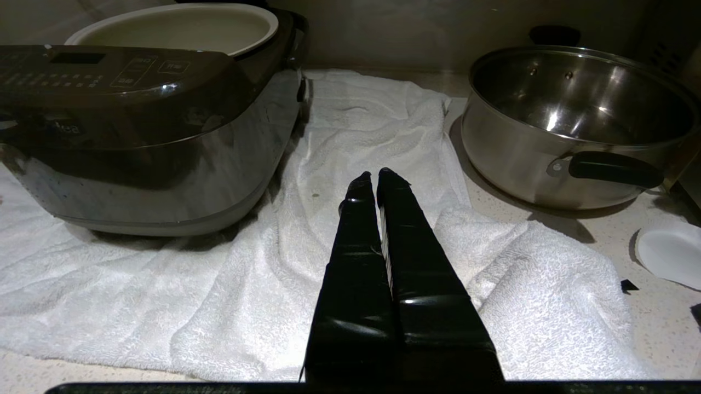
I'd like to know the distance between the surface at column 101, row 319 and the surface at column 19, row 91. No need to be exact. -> 203 millimetres.
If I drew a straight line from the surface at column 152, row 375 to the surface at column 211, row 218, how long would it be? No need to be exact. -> 140 millimetres.
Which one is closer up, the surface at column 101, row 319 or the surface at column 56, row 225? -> The surface at column 101, row 319.
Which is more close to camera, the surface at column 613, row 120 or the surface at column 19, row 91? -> The surface at column 19, row 91.
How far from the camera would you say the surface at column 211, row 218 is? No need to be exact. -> 340 millimetres.
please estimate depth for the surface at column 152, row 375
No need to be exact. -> 294 millimetres.
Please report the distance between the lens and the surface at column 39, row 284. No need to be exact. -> 353 millimetres.
